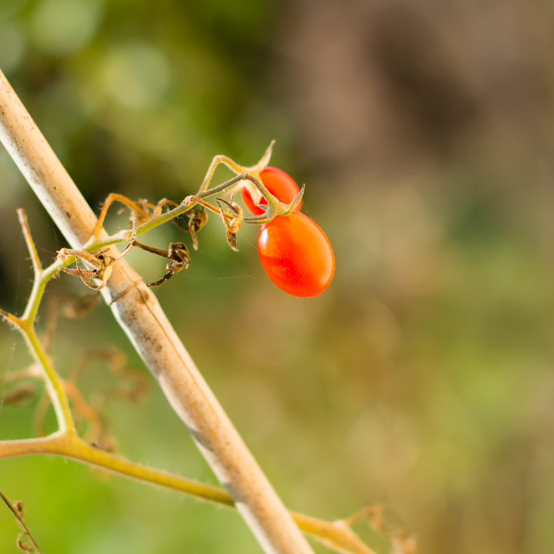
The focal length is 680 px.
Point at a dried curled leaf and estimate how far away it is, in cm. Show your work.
Pixel: (231, 222)
Edges: (227, 200), (234, 251)
Size in pixels = √((234 - 227)² + (251 - 200)²) = 51 px
True size ≈ 1.4 cm
Depth = focal length × true size / size in pixels = 680 × 1.4 / 51 = 18.7 cm
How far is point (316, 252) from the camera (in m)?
0.19
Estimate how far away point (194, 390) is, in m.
0.20
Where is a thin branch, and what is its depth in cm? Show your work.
Pixel: (30, 243)
Edges: (19, 208), (39, 276)
Size in pixels = √((39 - 19)² + (276 - 208)²) = 71 px
True size ≈ 1.9 cm
Depth = focal length × true size / size in pixels = 680 × 1.9 / 71 = 18.2 cm
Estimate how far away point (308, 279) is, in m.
0.19
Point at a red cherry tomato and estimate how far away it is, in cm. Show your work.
Pixel: (296, 255)
Edges: (273, 218), (320, 292)
Size in pixels = √((320 - 273)² + (292 - 218)²) = 88 px
True size ≈ 2.5 cm
Depth = focal length × true size / size in pixels = 680 × 2.5 / 88 = 19.3 cm
